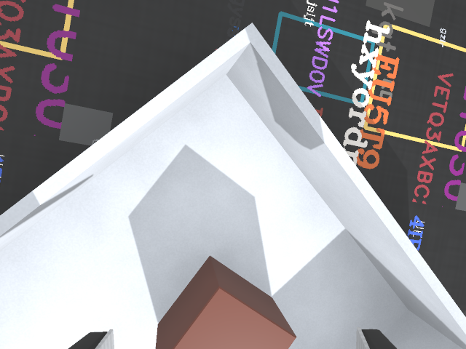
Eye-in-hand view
Tool tip moves 5.7 centimetres along its heading. Still short of the cube at pixel (223, 315) afterwards?
no

I need to center on the spot at (77, 94). Shift left or right?
left

From the jaws, how far left or right is the spot at (58, 271)? A rough figure will do. Spell it out.
left by eight centimetres

how far up or down should you move the gripper, in its own frame, to line up on the spot at (77, 94)? A rough figure will do. Spell it out.
up by eight centimetres

